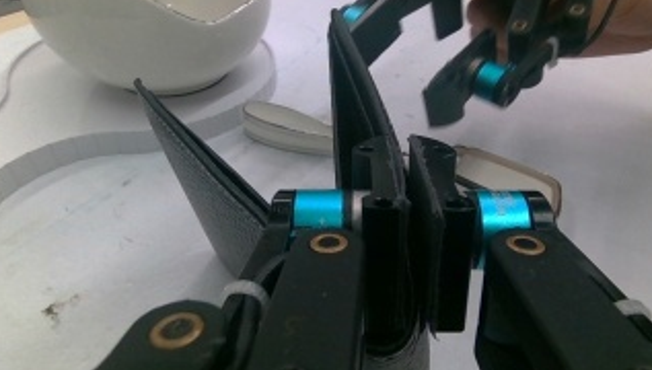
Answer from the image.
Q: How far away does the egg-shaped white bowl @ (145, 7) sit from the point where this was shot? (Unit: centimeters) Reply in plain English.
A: Somewhere near 21.6 cm.
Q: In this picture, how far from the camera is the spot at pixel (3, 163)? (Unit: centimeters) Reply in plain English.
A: That's 22.9 cm.
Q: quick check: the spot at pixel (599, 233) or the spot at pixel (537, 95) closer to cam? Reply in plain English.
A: Pretty sure it's the spot at pixel (599, 233).
